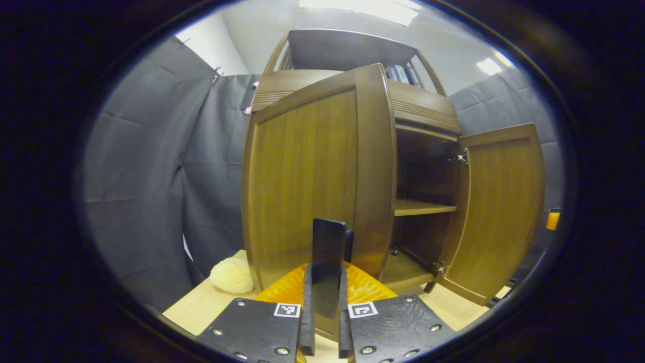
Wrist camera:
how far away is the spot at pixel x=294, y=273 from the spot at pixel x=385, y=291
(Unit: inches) 3.3
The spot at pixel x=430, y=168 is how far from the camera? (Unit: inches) 19.9
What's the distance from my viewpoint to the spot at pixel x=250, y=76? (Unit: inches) 41.4
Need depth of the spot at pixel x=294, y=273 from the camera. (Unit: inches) 5.0
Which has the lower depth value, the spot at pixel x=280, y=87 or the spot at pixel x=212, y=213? spot at pixel x=280, y=87
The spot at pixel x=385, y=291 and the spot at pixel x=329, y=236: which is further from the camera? spot at pixel x=329, y=236
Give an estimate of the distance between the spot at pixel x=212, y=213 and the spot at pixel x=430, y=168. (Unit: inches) 44.3
